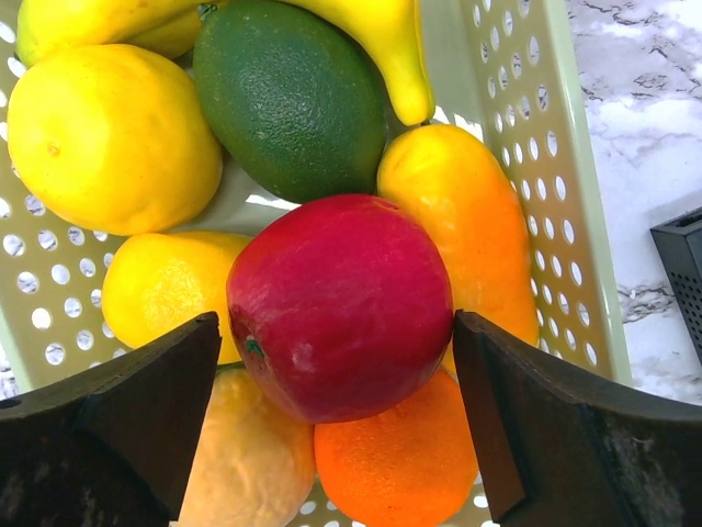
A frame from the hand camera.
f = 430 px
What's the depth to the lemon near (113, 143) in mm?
Maybe 149 millimeters.
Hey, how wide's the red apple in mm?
I'd put it at 70 millimeters.
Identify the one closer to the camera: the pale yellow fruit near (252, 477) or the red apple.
The red apple is closest.
